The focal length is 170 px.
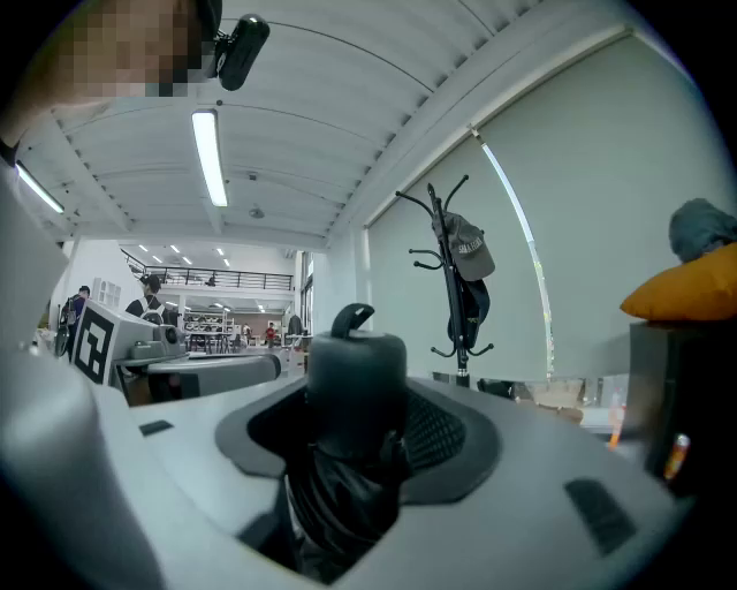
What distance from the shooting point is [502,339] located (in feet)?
2.870

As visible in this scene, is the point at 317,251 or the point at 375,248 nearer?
the point at 375,248

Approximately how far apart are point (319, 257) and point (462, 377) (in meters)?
3.480

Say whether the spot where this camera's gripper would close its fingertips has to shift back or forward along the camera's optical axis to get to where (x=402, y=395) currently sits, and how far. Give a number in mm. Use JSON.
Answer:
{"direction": "back", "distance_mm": 20}

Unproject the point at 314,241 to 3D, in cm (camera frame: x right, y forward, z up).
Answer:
(-87.9, 311.0, 98.4)

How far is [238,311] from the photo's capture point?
3177 millimetres

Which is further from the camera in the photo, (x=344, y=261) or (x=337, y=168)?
(x=344, y=261)

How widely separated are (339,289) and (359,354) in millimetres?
2600

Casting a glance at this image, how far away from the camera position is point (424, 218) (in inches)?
58.49

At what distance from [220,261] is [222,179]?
2568 millimetres

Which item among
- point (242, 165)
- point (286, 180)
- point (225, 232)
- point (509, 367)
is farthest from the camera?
point (225, 232)

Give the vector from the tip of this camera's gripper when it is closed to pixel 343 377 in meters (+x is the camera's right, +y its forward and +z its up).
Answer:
(-0.002, -0.029, 0.013)

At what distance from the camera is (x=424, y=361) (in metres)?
1.408

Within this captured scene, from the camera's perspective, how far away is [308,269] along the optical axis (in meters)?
3.772

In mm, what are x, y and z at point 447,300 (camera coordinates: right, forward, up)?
(658, 1260, -47)

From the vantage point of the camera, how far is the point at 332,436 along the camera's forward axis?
81 millimetres

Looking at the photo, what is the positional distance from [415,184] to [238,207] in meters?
2.369

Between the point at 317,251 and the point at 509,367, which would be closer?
the point at 509,367

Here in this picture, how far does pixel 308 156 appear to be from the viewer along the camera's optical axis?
151.7cm

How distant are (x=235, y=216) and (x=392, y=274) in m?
2.500

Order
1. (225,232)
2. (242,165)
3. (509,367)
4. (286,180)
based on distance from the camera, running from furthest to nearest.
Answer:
1. (225,232)
2. (286,180)
3. (242,165)
4. (509,367)

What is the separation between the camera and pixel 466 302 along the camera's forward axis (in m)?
0.587

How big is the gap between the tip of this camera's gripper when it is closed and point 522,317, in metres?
1.148

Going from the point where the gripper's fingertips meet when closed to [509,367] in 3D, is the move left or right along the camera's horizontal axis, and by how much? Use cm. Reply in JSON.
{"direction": "right", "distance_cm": 88.9}

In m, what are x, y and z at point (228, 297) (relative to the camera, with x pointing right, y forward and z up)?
(-2.778, 3.105, -0.080)

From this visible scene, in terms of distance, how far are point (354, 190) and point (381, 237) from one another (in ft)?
2.538

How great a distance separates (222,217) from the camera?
84.56 inches
